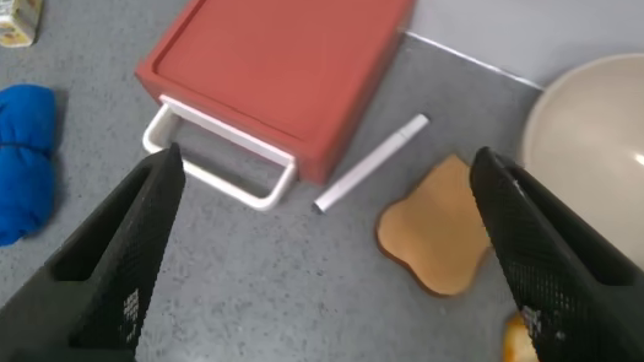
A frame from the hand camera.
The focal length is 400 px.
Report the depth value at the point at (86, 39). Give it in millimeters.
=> around 467 millimeters
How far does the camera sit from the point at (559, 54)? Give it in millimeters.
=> around 389 millimeters
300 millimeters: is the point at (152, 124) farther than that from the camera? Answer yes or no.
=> yes
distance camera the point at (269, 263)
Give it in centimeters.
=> around 37.8 centimeters
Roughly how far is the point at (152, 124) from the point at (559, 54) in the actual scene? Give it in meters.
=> around 0.396 meters
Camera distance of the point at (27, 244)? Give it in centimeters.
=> around 38.8 centimeters
